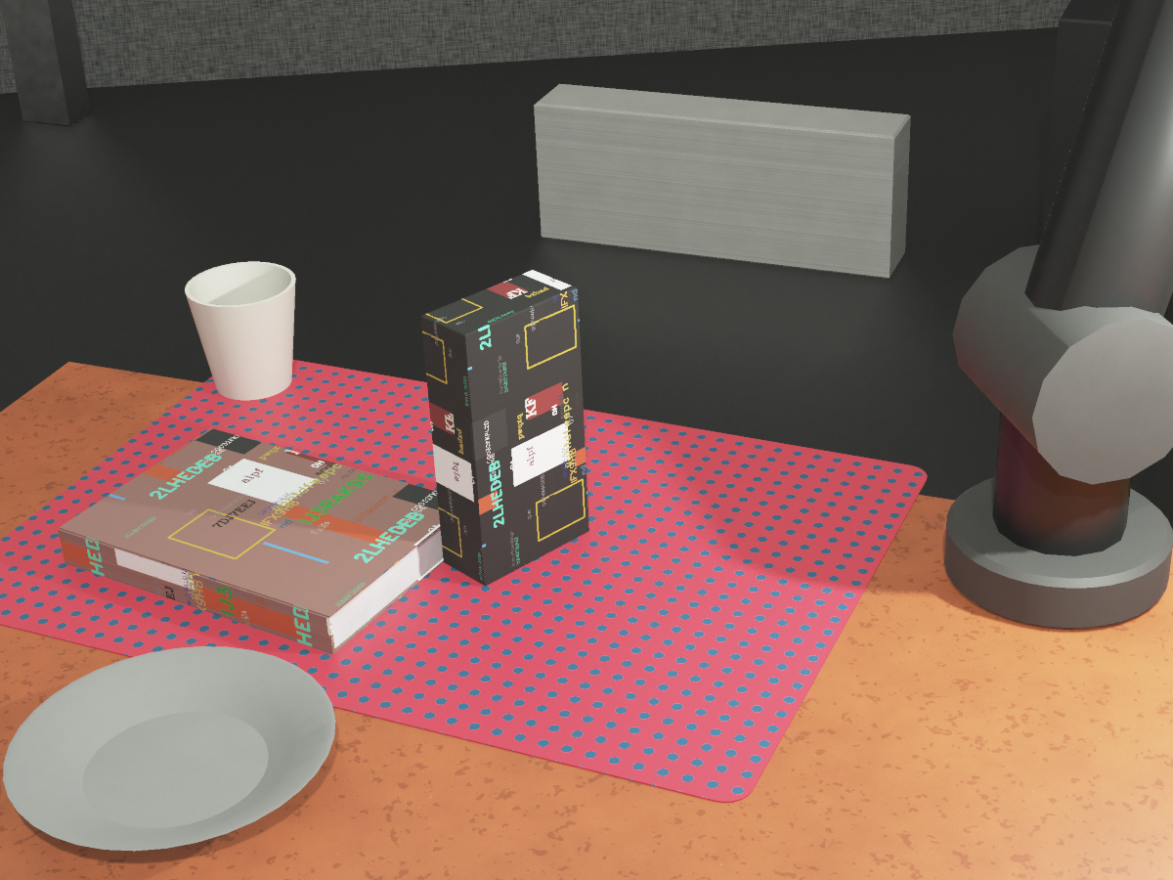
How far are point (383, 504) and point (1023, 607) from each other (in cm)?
39.6

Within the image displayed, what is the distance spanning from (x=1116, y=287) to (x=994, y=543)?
0.576 feet

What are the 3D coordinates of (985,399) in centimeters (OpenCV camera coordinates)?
(62.4, -6.3, 302.9)

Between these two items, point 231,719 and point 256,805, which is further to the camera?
point 231,719

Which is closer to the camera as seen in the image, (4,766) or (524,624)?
(4,766)

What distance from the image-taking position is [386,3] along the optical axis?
4.528 m

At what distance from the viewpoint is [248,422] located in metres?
1.375

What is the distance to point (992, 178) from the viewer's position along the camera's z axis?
3836 millimetres

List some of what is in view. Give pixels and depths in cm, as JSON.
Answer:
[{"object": "box", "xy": [507, 424], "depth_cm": 114.2}, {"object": "book", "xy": [263, 538], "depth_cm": 118.6}]

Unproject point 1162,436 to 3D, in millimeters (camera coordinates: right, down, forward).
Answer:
(318, -2, 1070)

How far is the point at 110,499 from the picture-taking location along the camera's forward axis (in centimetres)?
123.6

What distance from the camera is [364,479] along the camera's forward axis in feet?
4.082

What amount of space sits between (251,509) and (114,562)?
0.293 feet

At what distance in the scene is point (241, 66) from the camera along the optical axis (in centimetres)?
457.6

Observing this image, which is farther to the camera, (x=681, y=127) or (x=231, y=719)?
(x=681, y=127)

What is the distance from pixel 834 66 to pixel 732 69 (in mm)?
235

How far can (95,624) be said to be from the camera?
3.799 feet

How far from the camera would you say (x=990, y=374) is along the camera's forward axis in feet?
3.573
